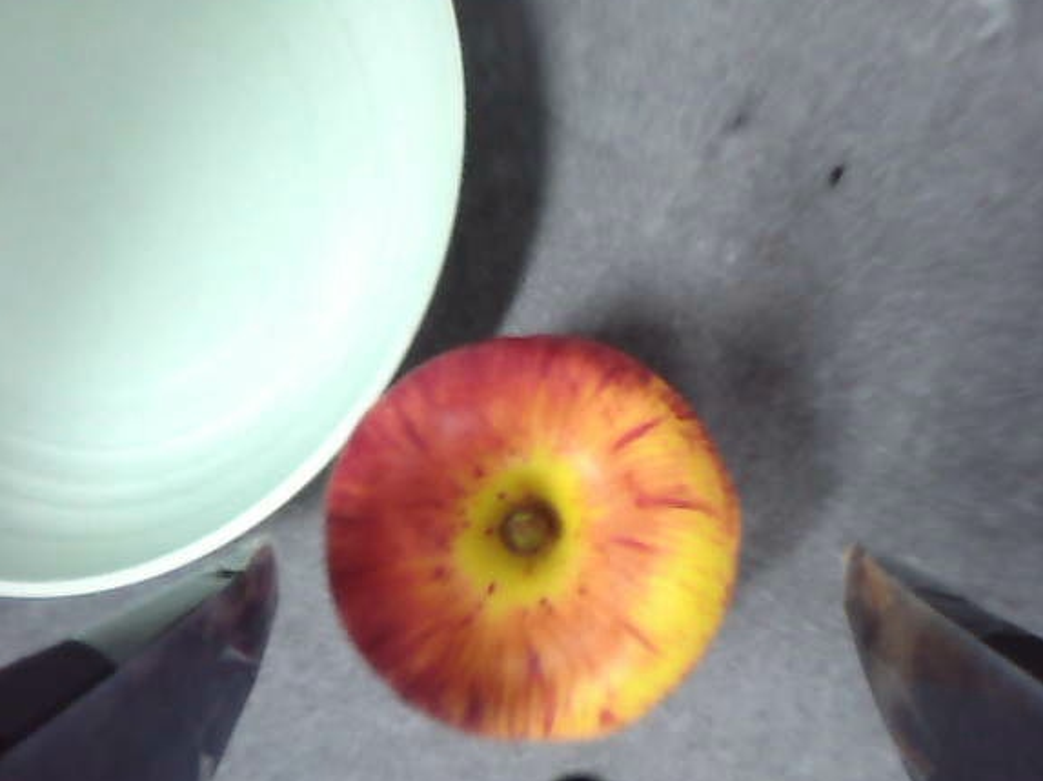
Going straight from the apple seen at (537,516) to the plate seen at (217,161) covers 135 millimetres.
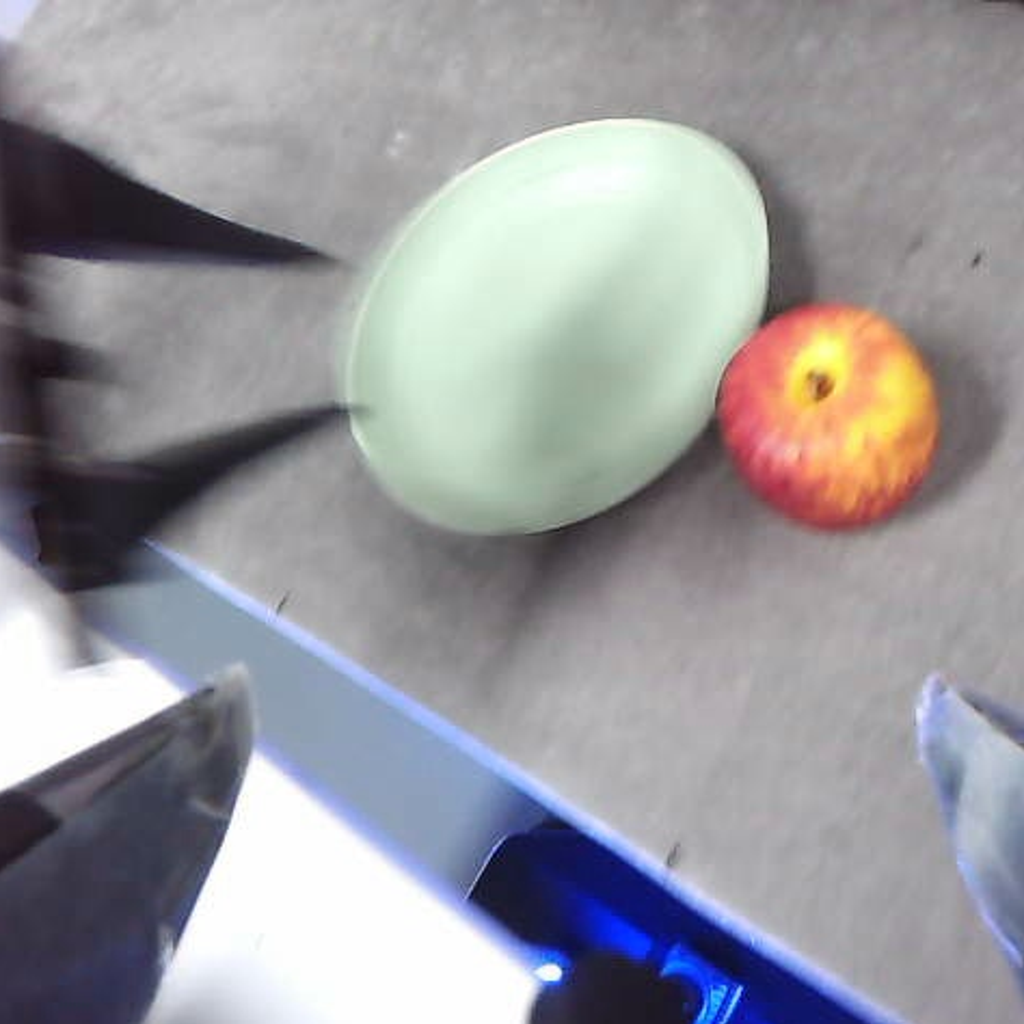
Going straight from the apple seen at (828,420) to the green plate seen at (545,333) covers 179 millimetres.
